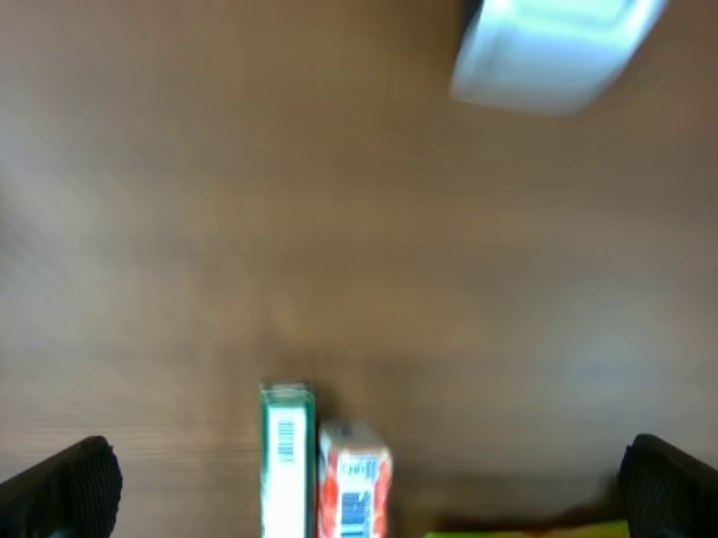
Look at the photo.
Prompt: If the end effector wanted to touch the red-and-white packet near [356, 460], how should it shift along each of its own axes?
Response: left: 0.2 inches, down: 3.4 inches, forward: 3.4 inches

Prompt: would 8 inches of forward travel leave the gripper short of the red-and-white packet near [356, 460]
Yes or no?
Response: no

